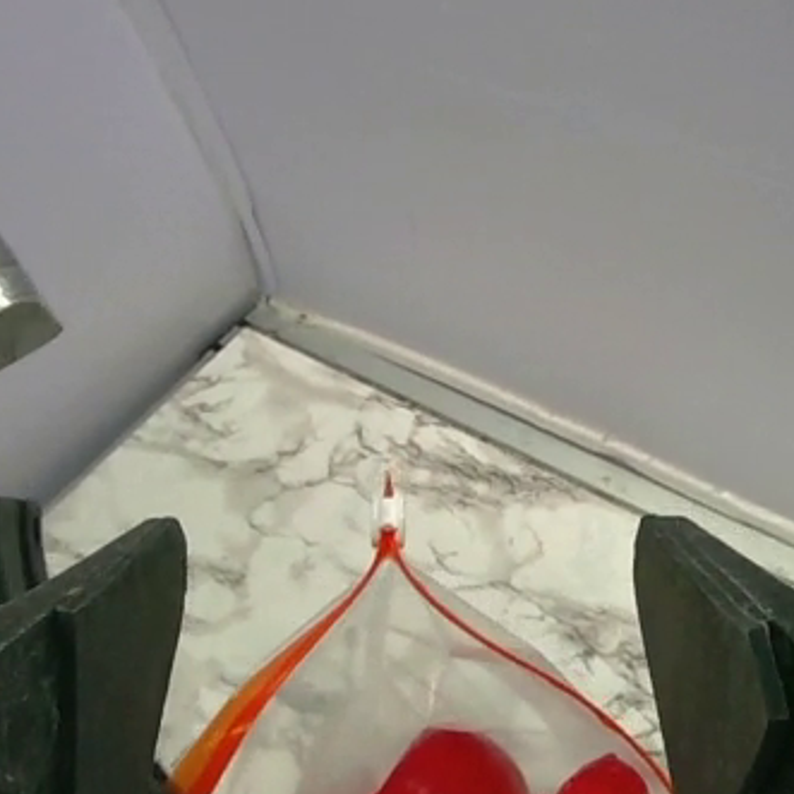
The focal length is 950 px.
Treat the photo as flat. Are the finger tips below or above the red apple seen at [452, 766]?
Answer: In the photo, the finger tips are above the red apple seen at [452, 766].
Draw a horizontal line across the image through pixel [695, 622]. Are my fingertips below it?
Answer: No.
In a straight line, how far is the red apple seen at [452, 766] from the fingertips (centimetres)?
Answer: Around 27.6 cm to the red apple seen at [452, 766].
